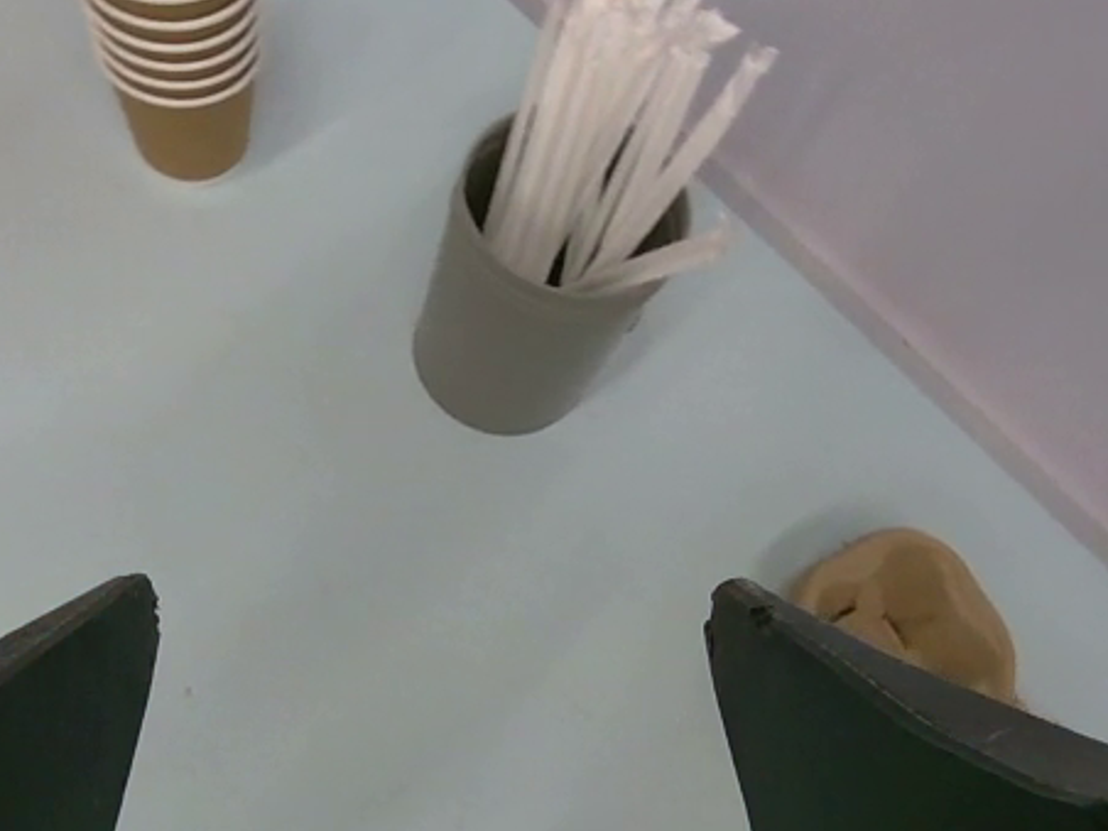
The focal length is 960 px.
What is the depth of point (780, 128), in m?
0.601
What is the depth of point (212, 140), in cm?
53.2
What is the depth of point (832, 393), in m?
0.596
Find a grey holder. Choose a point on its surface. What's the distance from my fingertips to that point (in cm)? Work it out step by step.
Where the fingertips would meet: at (429, 598), depth ~ 14.9 cm
Grey holder: at (511, 349), depth ~ 46.1 cm
Forward = object depth - fingertip depth = 46.1 - 14.9 = 31.2 cm
Right of the fingertips ~ 3.7 cm
Down from the fingertips ~ -8.4 cm
Straight-line distance = sqrt(forward**2 + right**2 + down**2) = sqrt(31.2**2 + 3.7**2 + (-8.4)**2) = 32.5 cm
